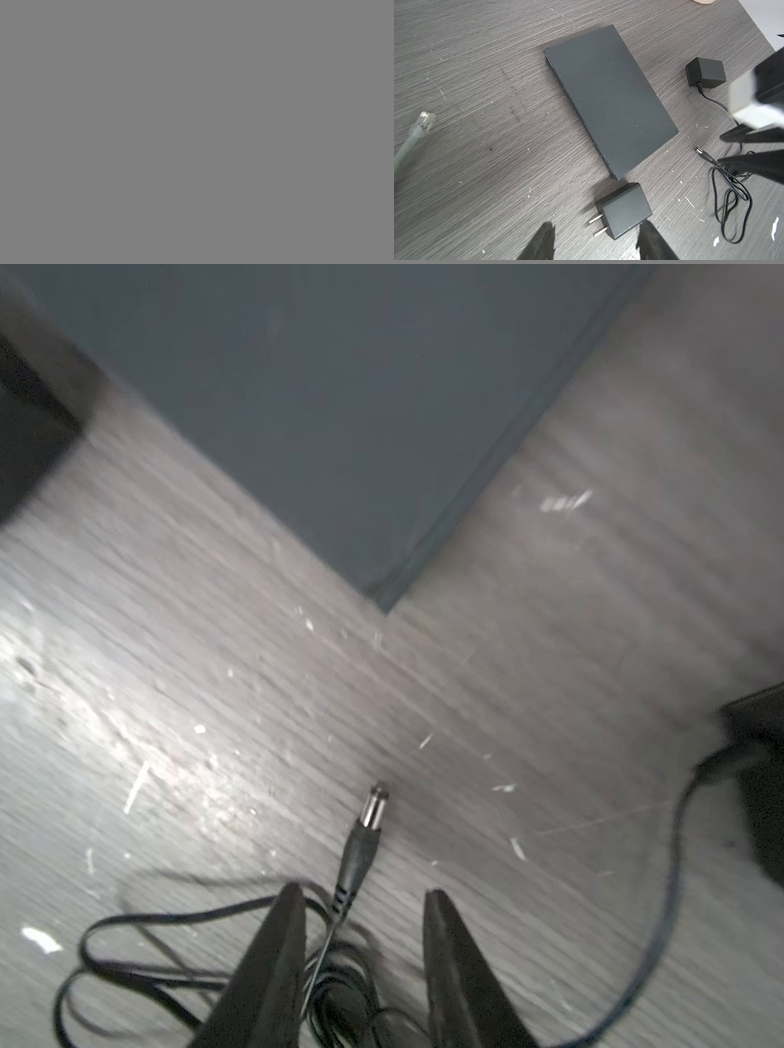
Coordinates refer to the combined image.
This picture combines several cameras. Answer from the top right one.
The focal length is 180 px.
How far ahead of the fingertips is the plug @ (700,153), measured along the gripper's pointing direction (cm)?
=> 15.5 centimetres
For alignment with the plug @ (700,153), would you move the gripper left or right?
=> right
